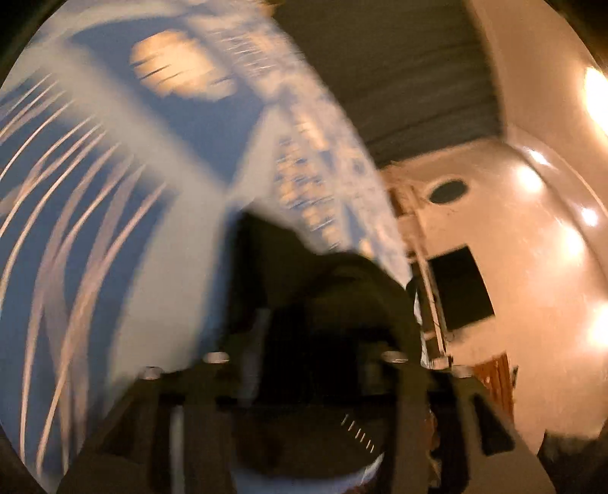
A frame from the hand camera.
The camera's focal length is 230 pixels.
measured depth of the spot at pixel <468, 228> (feet):
7.8
the spot at pixel <403, 92> or the spot at pixel <138, 152> farther away:
spot at pixel <403, 92>
farther from camera (the spot at pixel <174, 267> vs the spot at pixel <399, 140>):
spot at pixel <399, 140>
the spot at pixel <432, 217> camera depth (feet):
9.1
3D distance between the spot at pixel <468, 228> and the spot at pixel <106, 307> (feet):
10.3
measured distance the spot at pixel <432, 217> to the spot at pixel <174, 267> (feet):
10.6
